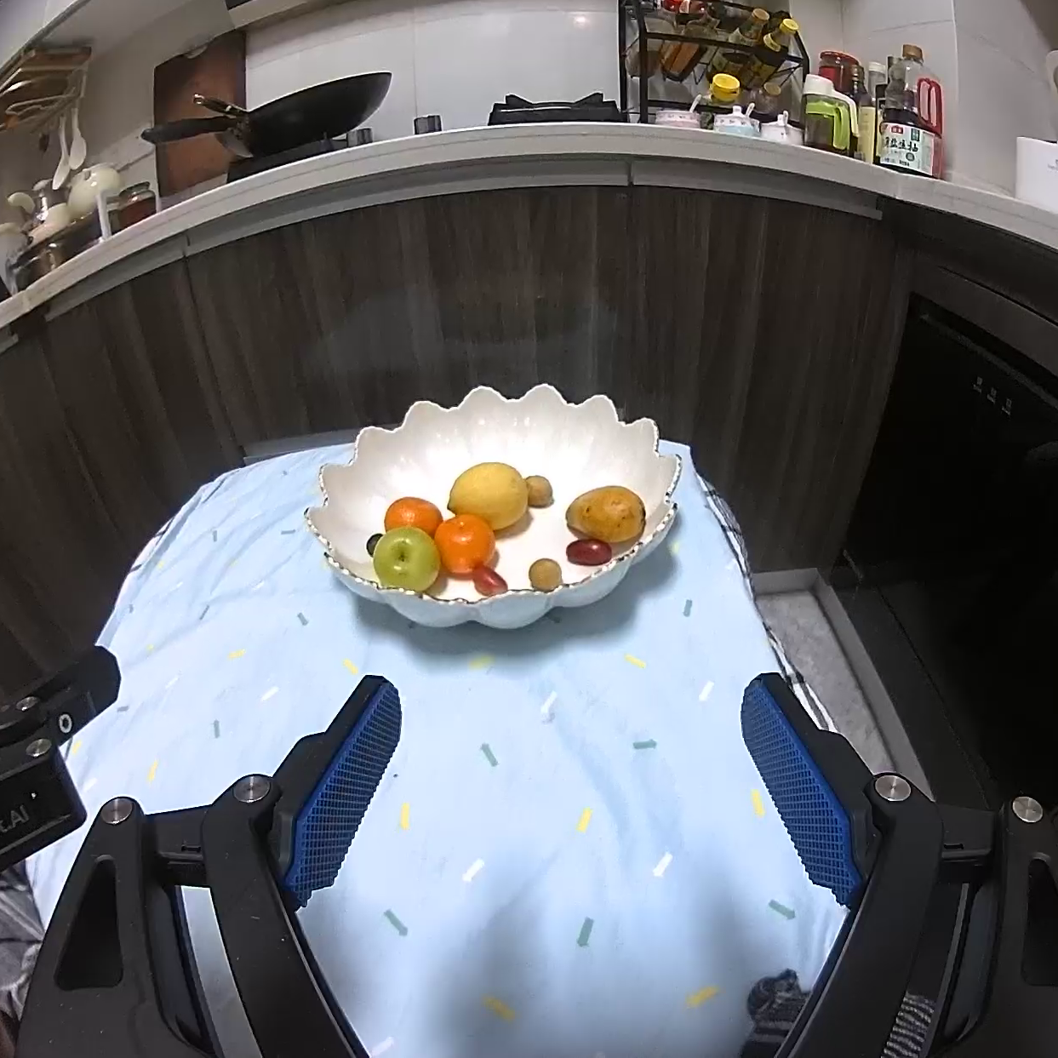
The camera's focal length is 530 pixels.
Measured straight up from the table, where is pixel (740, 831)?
Its height is 0.0 in.
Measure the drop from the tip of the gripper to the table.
The drop is 6.3 in.
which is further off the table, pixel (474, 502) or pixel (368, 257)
It's pixel (368, 257).
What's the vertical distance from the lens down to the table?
The camera is at 10.6 in.
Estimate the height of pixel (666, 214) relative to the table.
Its height is 8.7 in.
